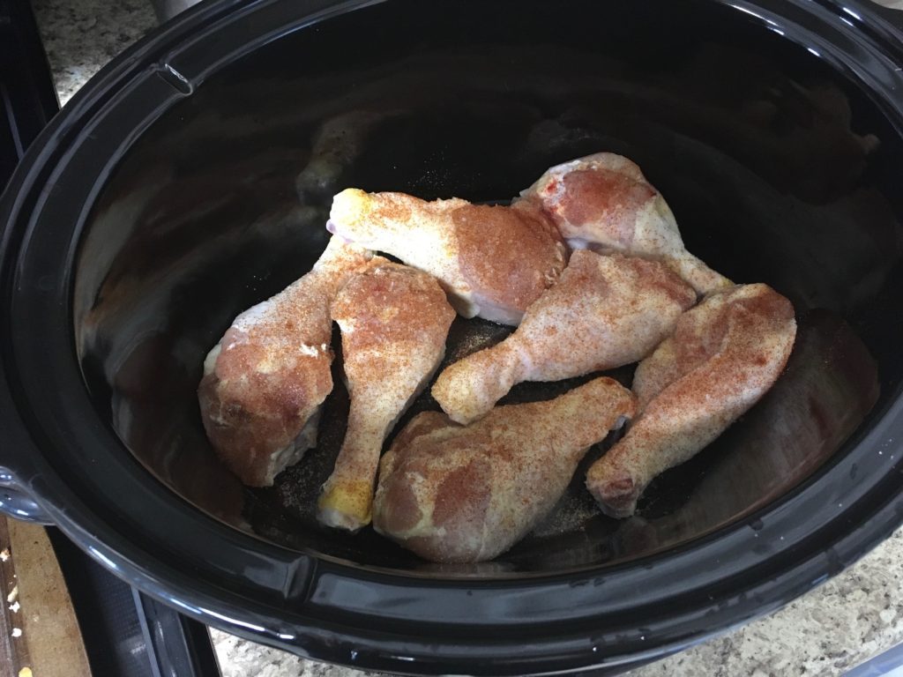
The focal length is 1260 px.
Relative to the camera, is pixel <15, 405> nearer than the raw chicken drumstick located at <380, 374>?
Yes
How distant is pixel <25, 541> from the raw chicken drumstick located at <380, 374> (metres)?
0.17
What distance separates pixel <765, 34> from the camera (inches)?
21
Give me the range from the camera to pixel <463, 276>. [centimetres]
59
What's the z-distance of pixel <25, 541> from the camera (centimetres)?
54
